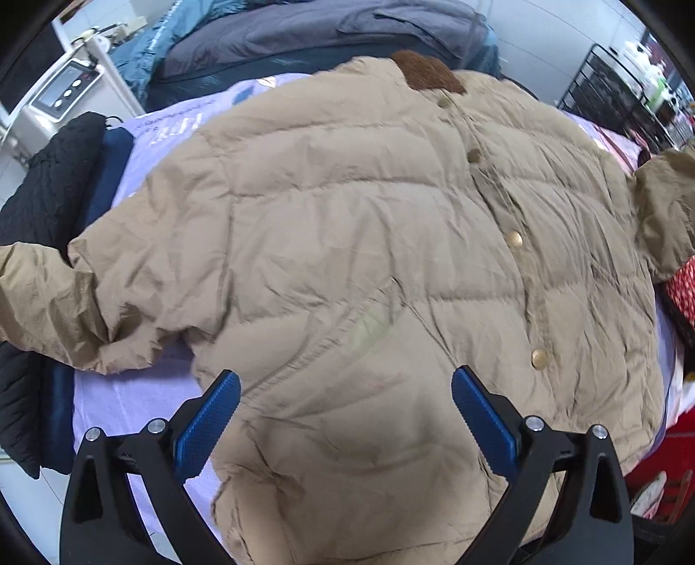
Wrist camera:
**What's the camera depth reading for the tan puffer jacket at pixel (369, 261)?**
194 mm

**How far is the tan puffer jacket at pixel (369, 261) away from point (298, 98)?**
222 mm

**Camera-to-point (428, 155) range?**
231 mm

**What's the camera's distance to point (433, 340)?**
186 mm

**Looking at this photo, is point (428, 108) or point (345, 416) farther from where the picture was taken?**
Point (428, 108)

**Say the depth of point (298, 98).**
248 mm

